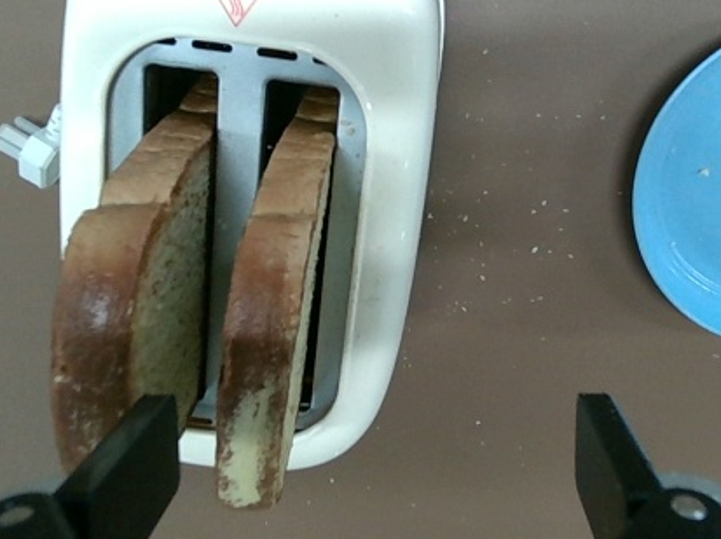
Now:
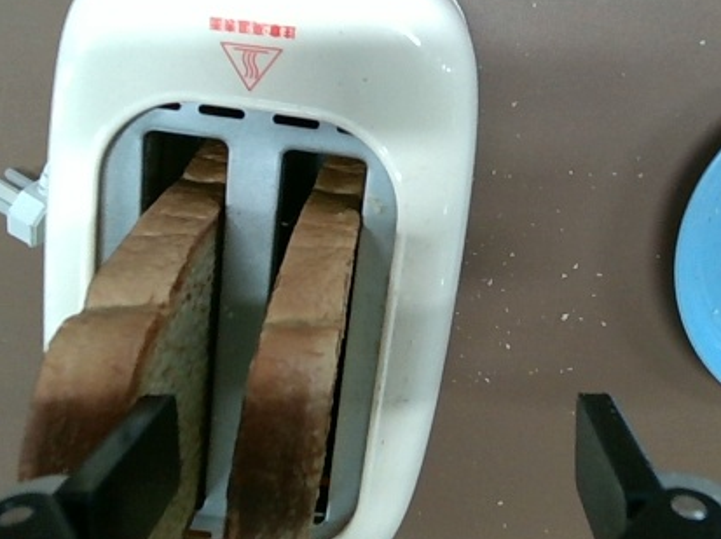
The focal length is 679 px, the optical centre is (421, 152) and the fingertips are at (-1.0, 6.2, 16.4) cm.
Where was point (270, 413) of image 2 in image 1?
[254, 280]
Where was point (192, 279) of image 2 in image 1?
[189, 189]
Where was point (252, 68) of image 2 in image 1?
[237, 6]
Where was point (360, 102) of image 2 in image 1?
[332, 35]
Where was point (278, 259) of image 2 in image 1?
[263, 171]
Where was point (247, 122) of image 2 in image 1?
[234, 55]
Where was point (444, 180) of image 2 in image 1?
[409, 103]
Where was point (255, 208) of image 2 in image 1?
[243, 131]
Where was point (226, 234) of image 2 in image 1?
[218, 155]
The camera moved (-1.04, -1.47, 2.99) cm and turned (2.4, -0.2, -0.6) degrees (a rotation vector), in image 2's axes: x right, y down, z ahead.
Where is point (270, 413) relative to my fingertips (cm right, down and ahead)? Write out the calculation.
Match in image 1: (254, 280)
Lens distortion: small
Corrected for the turn = (254, 280) rotated by (-2.4, 0.2, 0.6) degrees = (254, 308)
Disparity in y = 308 − 413 = -105 px
Pixels from centre = 308 − 152 = 156 px
Depth = (focal length × move down − pixels from centre × move ahead) ÷ disparity = (679 × (-1.47) − 156 × 2.99) ÷ (-105) = (-998.13 − 466.44) ÷ (-105) = -1464.57 ÷ (-105) = 13.9 cm
Right of the camera = (x − centre x) × depth ÷ focal length = (270 − 421) × 13.9 ÷ 679 = -3.1 cm
Down from the camera = (y − centre y) × depth ÷ focal length = (413 − 152) × 13.9 ÷ 679 = 5.3 cm
From the fingertips = (right, down, depth) − fingertips = (-3.1, 5.3, 13.9) − (-1.0, 6.2, 16.4) = (-2.1, -0.9, -2.5) cm
Is that point where the fingertips would close? maybe
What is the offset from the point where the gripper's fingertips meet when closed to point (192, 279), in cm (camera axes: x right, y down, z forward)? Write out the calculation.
Match in image 1: (189, 189)
Lens distortion: small
Corrected for the turn = (189, 189) rotated by (-2.4, 0.2, 0.6) degrees = (190, 215)
Disparity in y = 215 − 279 = -64 px
Pixels from centre = 215 − 152 = 63 px
Depth = (focal length × move down − pixels from centre × move ahead) ÷ disparity = (679 × (-1.47) − 63 × 2.99) ÷ (-64) = (-998.13 − 188.37) ÷ (-64) = -1186.5 ÷ (-64) = 18.5 cm
Right of the camera = (x − centre x) × depth ÷ focal length = (192 − 421) × 18.5 ÷ 679 = -6.2 cm
Down from the camera = (y − centre y) × depth ÷ focal length = (279 − 152) × 18.5 ÷ 679 = 3.5 cm
From the fingertips = (right, down, depth) − fingertips = (-6.2, 3.5, 18.5) − (-1.0, 6.2, 16.4) = (-5.2, -2.7, 2.1) cm
Is that point where the fingertips would close? no
